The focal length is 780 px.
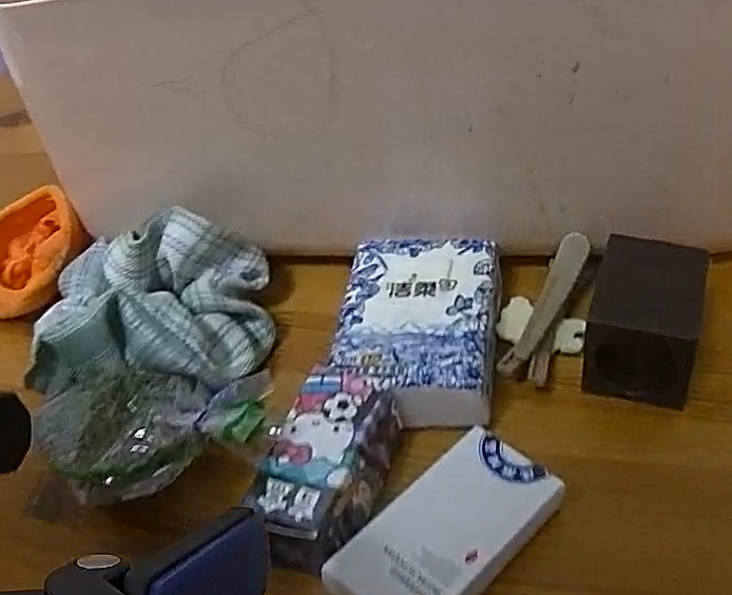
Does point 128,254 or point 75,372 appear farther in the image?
point 128,254

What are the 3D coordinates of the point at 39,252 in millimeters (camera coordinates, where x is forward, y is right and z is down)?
(289, -128, -18)

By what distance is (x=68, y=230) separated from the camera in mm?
296

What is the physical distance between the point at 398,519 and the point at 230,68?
0.136m

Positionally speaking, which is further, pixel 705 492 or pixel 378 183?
pixel 378 183

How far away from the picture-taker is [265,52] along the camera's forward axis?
0.220 metres

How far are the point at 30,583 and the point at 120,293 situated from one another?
0.304ft

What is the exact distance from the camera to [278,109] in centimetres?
23.5

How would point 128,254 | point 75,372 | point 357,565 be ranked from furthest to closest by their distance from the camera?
point 128,254, point 75,372, point 357,565

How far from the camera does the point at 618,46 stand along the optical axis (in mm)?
200

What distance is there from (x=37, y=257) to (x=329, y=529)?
0.169 m

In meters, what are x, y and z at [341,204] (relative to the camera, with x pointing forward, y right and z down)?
(0.261, -0.009, -0.031)

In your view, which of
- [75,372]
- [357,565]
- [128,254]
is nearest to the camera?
[357,565]

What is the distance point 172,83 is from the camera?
0.770 ft

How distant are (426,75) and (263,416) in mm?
103

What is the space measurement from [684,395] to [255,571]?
0.146 meters

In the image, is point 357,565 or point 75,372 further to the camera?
point 75,372

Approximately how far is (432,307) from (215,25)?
106 mm

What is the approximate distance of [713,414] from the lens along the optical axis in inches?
8.60

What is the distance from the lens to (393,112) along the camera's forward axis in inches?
9.02

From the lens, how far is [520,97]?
21.8 cm

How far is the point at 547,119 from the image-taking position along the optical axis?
223 millimetres

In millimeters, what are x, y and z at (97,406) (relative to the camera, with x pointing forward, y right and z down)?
(220, -79, 30)
